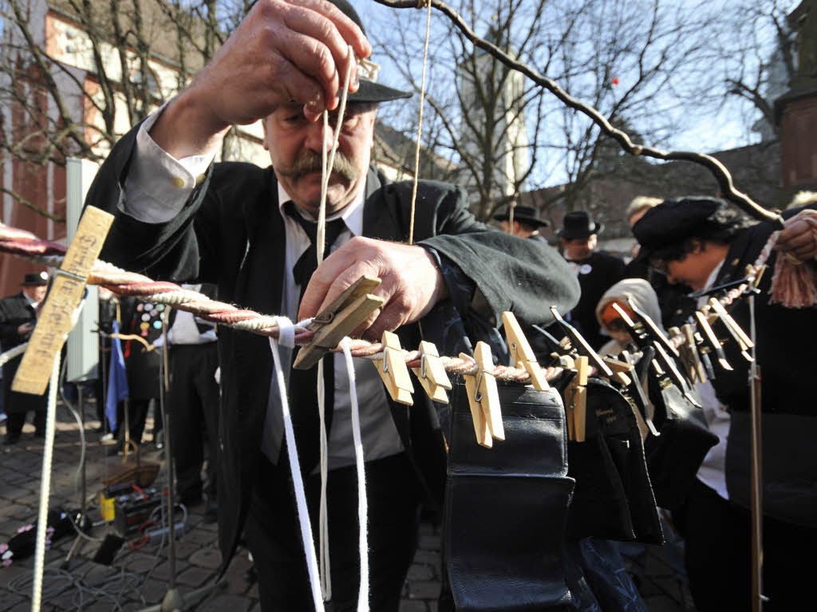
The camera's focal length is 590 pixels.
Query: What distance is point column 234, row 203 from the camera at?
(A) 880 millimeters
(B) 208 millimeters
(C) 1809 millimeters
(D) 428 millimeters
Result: (A)
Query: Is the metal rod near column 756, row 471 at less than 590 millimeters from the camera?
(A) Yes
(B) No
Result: (B)
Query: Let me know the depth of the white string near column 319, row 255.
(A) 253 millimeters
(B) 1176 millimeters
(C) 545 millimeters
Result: (C)
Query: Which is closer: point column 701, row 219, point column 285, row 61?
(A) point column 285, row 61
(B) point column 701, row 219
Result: (A)
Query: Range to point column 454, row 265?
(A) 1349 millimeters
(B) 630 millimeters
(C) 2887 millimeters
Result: (B)
